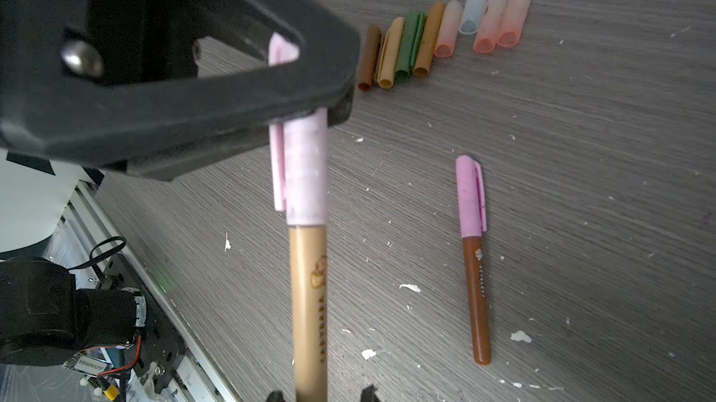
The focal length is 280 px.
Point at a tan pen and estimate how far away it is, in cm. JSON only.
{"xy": [300, 136], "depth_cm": 8.1}
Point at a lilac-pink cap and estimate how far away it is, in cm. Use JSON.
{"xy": [469, 172], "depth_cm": 20.6}
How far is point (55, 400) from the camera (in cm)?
42.4
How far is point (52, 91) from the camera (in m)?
0.06
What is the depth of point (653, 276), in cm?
16.2
